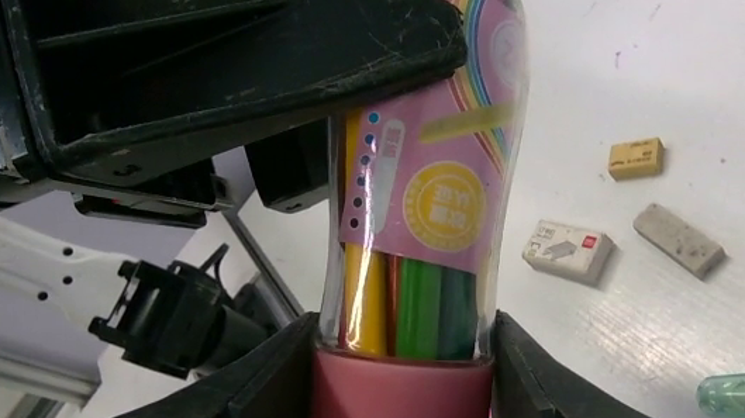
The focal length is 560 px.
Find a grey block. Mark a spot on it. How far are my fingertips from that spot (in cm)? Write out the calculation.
Where the fingertips would meet: pixel (403, 325), depth ≈ 14.9 cm
Grey block: pixel (671, 234), depth ≈ 32.5 cm
Forward = object depth − fingertip depth = 32.5 − 14.9 = 17.6 cm
Right of the fingertips ≈ 15.1 cm
Down from the fingertips ≈ -3.1 cm
Distance = √(forward² + right² + down²) = √(17.6² + 15.1² + (-3.1)²) = 23.4 cm
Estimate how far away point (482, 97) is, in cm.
12.1
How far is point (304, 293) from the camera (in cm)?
54.3
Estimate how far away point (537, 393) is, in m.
0.09
